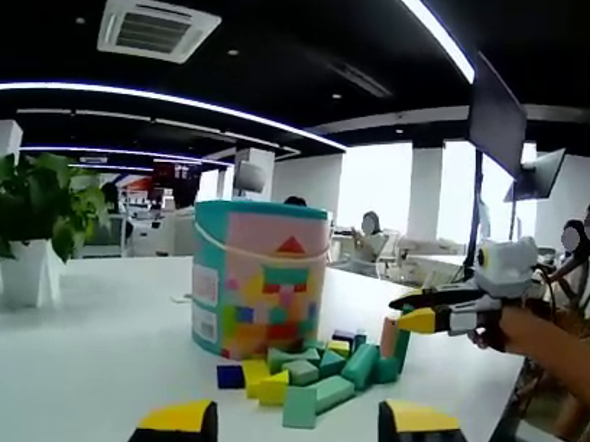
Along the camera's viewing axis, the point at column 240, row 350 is 1.2 feet out.
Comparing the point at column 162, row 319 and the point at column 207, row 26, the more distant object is the point at column 207, row 26.
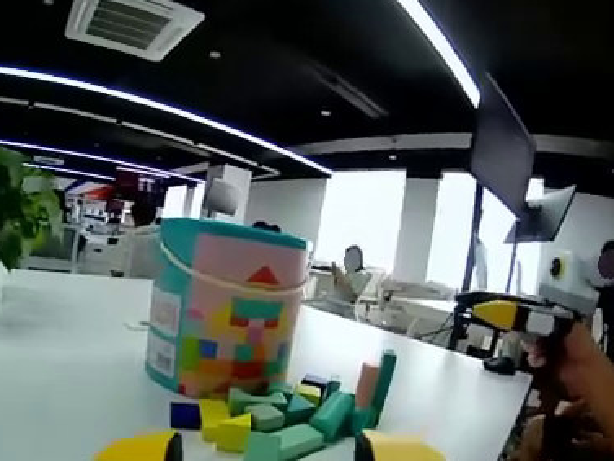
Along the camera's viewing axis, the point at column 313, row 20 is 8.4 feet out.
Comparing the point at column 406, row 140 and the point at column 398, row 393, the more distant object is the point at column 406, row 140.
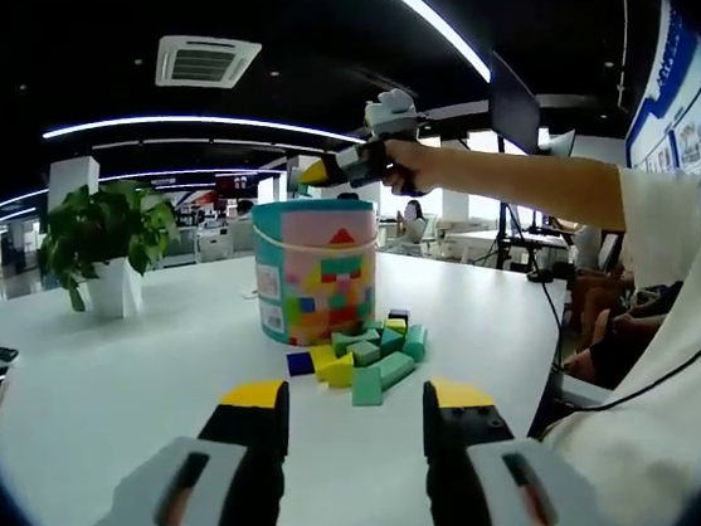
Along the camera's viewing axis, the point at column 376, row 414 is 0.7 feet out.
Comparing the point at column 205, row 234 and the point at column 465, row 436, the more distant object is the point at column 205, row 234.
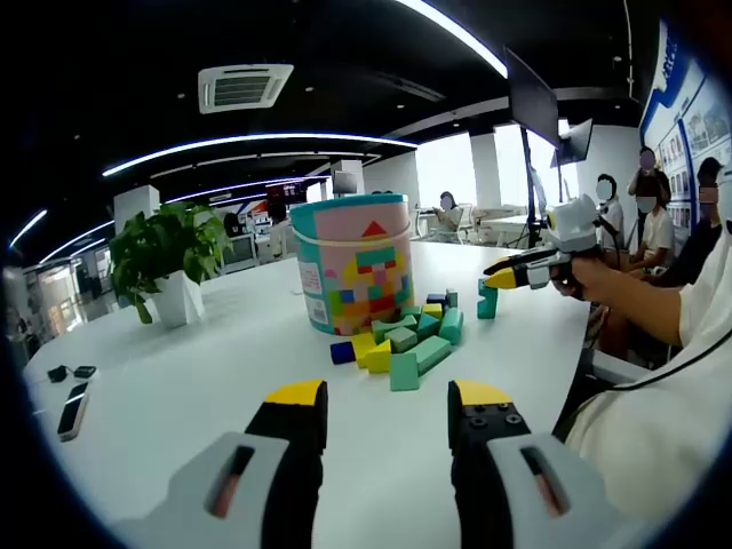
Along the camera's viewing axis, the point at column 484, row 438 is 0.2 feet out.
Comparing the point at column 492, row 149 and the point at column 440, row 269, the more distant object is the point at column 492, row 149.
